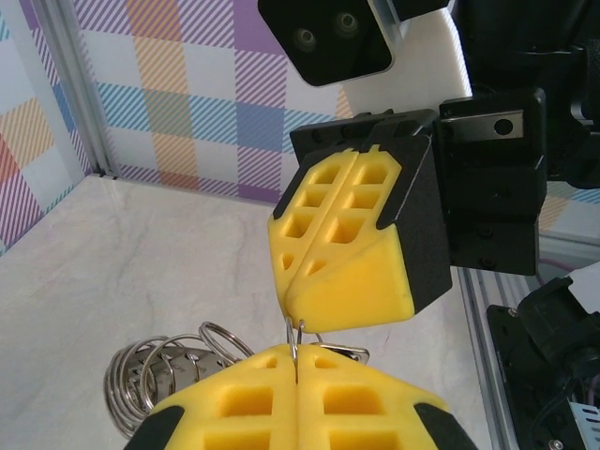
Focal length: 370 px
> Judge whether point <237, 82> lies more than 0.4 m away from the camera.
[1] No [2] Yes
2
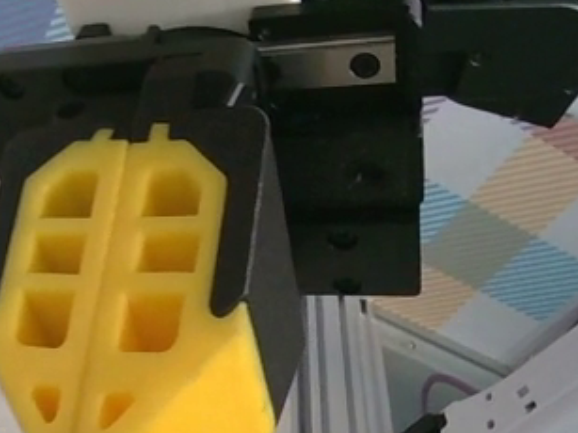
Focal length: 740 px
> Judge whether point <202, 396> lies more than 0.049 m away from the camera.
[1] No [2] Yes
2
